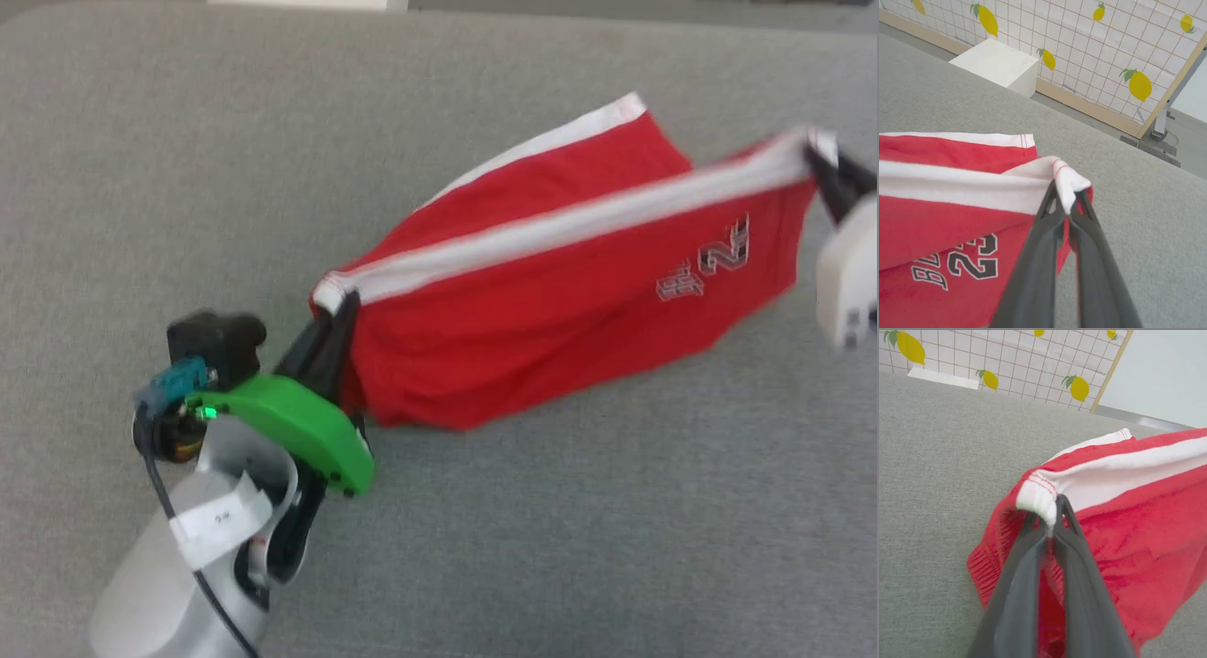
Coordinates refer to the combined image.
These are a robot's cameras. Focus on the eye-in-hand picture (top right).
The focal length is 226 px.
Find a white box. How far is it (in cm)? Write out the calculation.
Pixel: (996, 64)
Endpoints: (968, 49), (1036, 79)
Apparent span = √((1036 − 968)² + (79 − 49)²) = 74 px
Actual span ≈ 25.4 cm
Depth = focal length × actual span / apparent span = 226 × 25.4 / 74 = 77.6 cm
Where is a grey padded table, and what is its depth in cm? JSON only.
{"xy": [1176, 237], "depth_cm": 25.9}
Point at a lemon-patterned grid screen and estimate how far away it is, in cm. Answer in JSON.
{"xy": [1085, 41], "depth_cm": 71.0}
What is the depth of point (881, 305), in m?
0.151
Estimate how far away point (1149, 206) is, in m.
0.278
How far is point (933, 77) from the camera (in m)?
0.343
